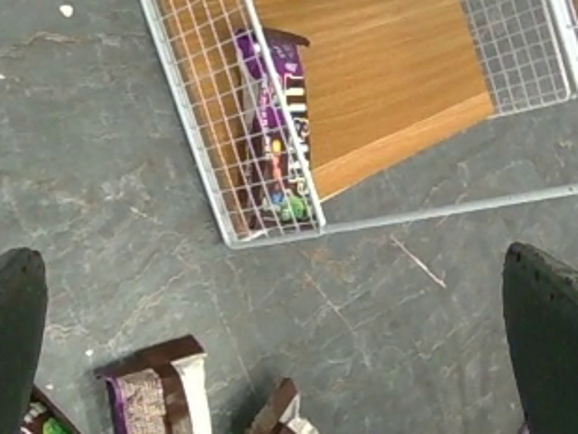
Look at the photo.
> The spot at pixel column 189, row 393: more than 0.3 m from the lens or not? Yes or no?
yes
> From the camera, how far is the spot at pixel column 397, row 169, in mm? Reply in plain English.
Looking through the camera, the spot at pixel column 397, row 169 is about 591 mm away.
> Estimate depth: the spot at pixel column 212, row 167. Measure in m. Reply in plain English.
The range from the camera to the spot at pixel column 212, row 167 is 0.469 m.
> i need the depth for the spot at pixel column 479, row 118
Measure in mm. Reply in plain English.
In this image, the depth of the spot at pixel column 479, row 118 is roughly 647 mm.
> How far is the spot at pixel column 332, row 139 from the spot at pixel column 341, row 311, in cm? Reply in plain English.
Measured point to point, the spot at pixel column 332, row 139 and the spot at pixel column 341, row 311 are 11.3 cm apart.
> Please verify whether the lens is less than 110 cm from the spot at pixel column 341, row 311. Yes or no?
yes
